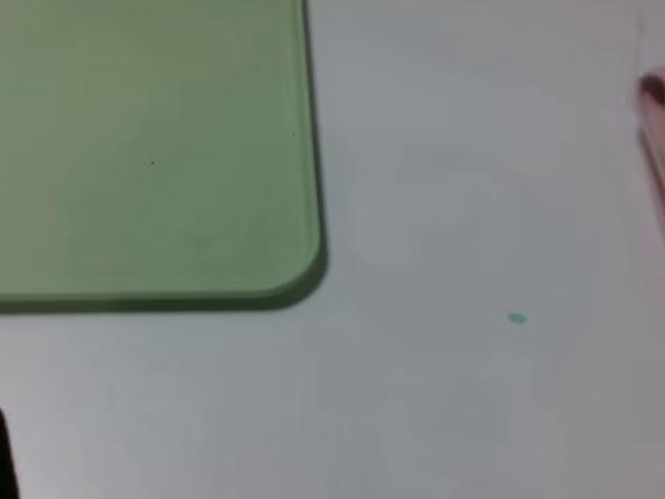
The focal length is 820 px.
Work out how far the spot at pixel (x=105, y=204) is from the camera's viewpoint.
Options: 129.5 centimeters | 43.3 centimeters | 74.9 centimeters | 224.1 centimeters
43.3 centimeters
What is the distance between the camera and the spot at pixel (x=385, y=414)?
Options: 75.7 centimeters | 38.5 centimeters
38.5 centimeters
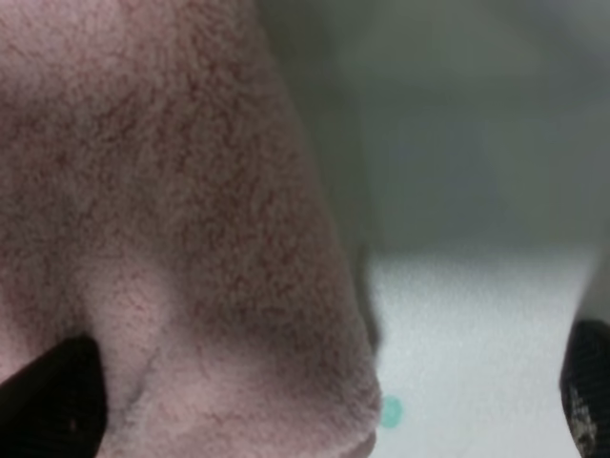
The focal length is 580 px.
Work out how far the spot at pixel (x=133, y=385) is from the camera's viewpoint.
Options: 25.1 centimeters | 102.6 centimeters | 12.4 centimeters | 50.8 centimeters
12.4 centimeters
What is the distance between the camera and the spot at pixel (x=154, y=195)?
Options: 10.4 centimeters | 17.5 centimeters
10.4 centimeters
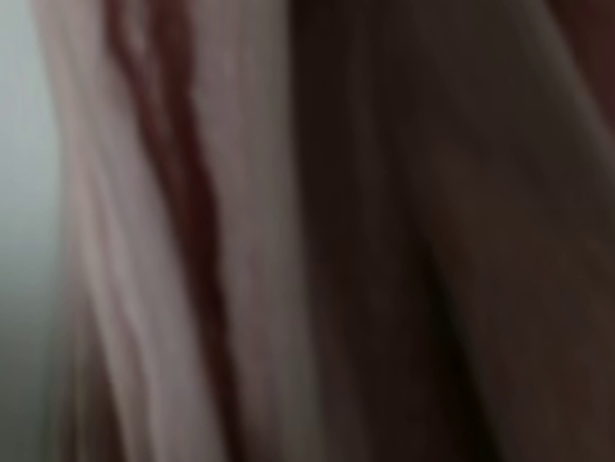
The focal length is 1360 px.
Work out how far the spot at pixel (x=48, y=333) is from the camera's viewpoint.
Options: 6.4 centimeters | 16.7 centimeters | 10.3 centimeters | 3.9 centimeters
16.7 centimeters
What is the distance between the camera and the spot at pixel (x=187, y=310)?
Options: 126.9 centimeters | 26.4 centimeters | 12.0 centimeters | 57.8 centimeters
12.0 centimeters
